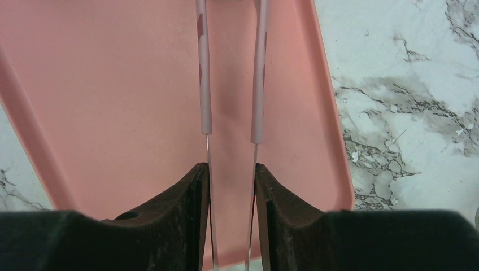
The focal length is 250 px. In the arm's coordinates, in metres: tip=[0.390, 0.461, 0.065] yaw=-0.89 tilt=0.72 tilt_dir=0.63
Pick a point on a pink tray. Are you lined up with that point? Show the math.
Pink tray: pixel (100, 90)
Going straight down, the gripper lands at: (232, 153)
Offset right in the image ~ -0.095 m
Offset up in the image ~ 0.048 m
Image right, in the arm's axes = (cos(yaw), sin(yaw)) = (cos(-0.89), sin(-0.89)) = (0.629, -0.777)
Image up, in the arm's axes = (-sin(yaw), cos(yaw)) = (0.777, 0.629)
Move = offset right * image right + offset up * image up = -0.095 * (0.629, -0.777) + 0.048 * (0.777, 0.629) = (-0.022, 0.104) m
Target = tip + move = (0.390, 0.461) + (-0.022, 0.104) = (0.368, 0.565) m
Distance to move = sqrt((-0.022)**2 + 0.104**2) = 0.106 m
Lined up (within 0.02 m)? 0.106 >= 0.02, so no
